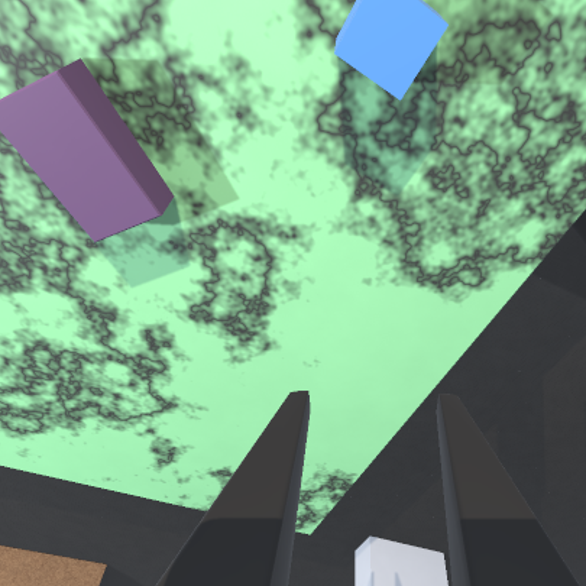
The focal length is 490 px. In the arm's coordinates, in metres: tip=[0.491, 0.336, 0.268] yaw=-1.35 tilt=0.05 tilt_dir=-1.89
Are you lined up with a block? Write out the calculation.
Block: pixel (389, 32)
Going straight down, the gripper lands at: (361, 129)
Gap right in the picture ≈ 0.013 m
Gap up in the picture ≈ 0.058 m
Picture right, in the arm's axes = (cos(yaw), sin(yaw)) = (cos(-1.35), sin(-1.35)) = (0.219, -0.976)
Picture up, in the arm's axes = (-sin(yaw), cos(yaw)) = (0.976, 0.219)
Move = gap right × picture right + gap up × picture up = 0.013 × (0.219, -0.976) + 0.058 × (0.976, 0.219) = (0.059, 0.000) m
Target = tip + move = (0.491, 0.336) + (0.059, 0.000) = (0.550, 0.336) m
Distance to move = √(0.059² + 0.000²) = 0.059 m
Lined up (within 0.02 m)? 0.059 ≥ 0.02, so no
